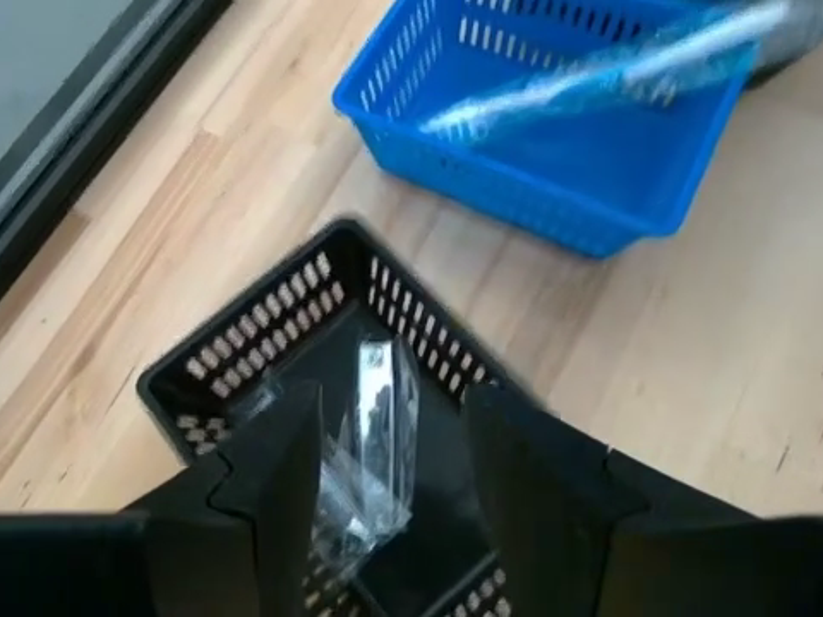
To approach the light-blue toothbrush at (599, 77) from its side facing toward the gripper, should you come in from the left or right, in the camera's view?
Answer:
left
If you stood in front of the camera looking at it, would the light-blue toothbrush at (599, 77) be on your right?
Answer:
no
